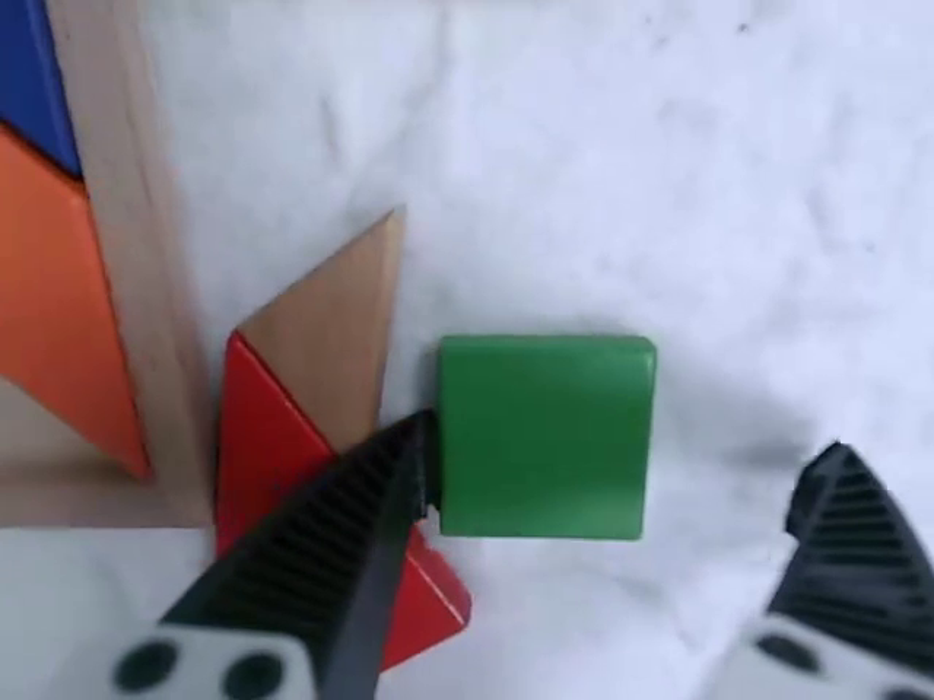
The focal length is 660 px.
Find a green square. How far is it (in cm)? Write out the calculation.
Location: (542, 435)
Endpoints: (440, 438), (650, 438)
Size in pixels = 650 - 440 = 210 px
Physical size ≈ 3.3 cm
Depth = focal length * physical size / size in pixels = 660 * 3.3 / 210 = 10.4 cm
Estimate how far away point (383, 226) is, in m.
0.103
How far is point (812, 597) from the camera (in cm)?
8.2
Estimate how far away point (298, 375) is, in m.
0.111
